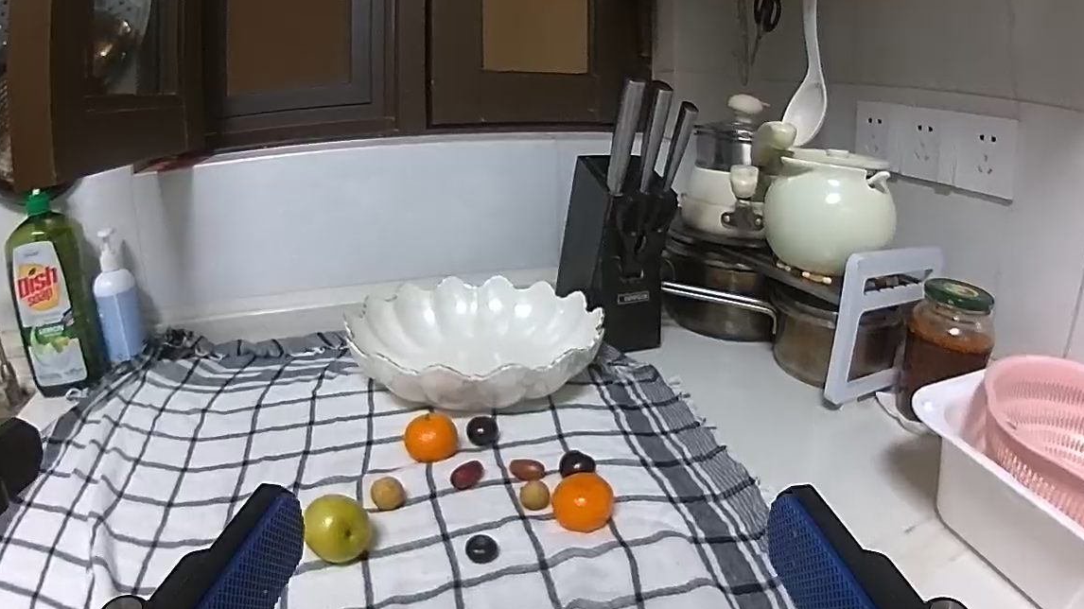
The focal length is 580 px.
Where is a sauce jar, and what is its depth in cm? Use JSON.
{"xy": [950, 328], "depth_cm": 48.0}
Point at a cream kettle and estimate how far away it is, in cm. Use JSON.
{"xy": [829, 205], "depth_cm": 53.9}
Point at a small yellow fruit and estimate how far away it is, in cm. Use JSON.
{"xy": [387, 495], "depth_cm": 42.1}
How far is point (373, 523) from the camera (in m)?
0.410
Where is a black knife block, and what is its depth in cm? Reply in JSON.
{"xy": [608, 260], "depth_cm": 68.0}
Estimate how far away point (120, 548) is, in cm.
34.1
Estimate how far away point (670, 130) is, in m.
0.781
